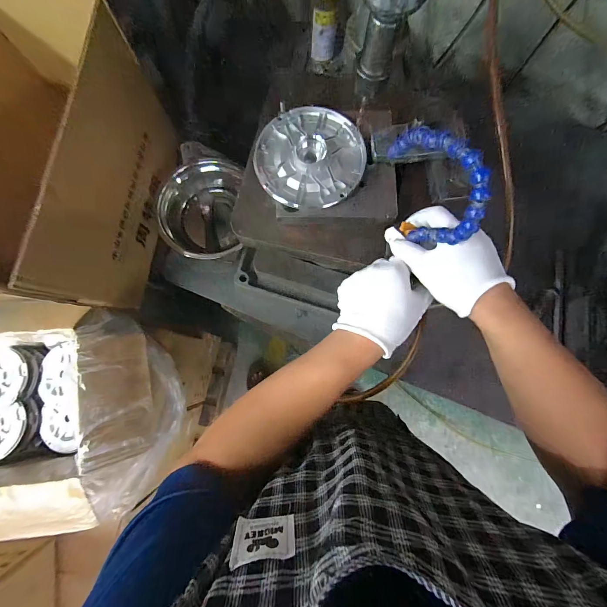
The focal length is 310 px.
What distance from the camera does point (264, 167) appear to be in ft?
1.281

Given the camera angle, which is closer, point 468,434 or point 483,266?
point 483,266

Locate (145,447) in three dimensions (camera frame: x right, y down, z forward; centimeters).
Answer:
(-30.2, 27.5, 59.5)

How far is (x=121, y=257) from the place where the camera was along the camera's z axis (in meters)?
0.606

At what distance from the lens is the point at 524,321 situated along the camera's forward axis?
12.07 inches

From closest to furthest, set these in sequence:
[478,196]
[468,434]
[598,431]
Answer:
[478,196] < [598,431] < [468,434]

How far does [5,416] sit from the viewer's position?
648 mm

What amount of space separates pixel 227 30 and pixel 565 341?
3.317 feet

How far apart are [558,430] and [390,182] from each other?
1.041 feet

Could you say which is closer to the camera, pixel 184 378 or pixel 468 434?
pixel 184 378

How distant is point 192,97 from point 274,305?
19.69 inches

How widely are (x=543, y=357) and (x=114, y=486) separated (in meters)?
0.703

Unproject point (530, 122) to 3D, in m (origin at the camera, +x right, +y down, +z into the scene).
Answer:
(0.660, -0.528, 0.907)

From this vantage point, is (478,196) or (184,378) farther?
(184,378)

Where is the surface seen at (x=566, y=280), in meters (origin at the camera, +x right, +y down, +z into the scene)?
(0.592, -0.052, 0.701)

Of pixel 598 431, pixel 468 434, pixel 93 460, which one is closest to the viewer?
pixel 598 431

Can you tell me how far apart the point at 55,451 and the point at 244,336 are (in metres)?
0.743

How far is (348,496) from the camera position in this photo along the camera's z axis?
0.226 m

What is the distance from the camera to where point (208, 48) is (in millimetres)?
675

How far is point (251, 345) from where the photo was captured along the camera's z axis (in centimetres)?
131.6

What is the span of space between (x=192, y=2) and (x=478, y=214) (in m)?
0.716

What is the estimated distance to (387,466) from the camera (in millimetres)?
282

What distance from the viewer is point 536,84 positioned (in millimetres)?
855
